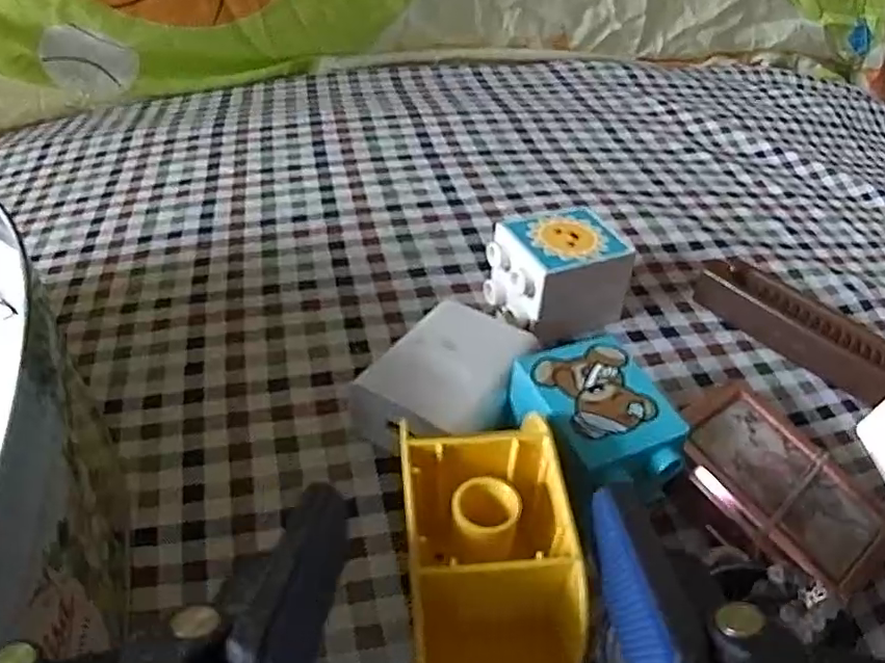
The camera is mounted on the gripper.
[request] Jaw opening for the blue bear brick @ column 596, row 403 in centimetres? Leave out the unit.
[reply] 4.7
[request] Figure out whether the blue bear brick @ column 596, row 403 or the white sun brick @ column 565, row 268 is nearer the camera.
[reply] blue bear brick
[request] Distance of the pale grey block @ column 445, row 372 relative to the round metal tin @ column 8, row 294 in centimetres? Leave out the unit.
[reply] 15.9
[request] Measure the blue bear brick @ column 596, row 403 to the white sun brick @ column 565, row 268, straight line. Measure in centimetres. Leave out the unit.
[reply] 5.8
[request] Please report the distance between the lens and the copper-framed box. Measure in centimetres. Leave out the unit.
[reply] 15.2
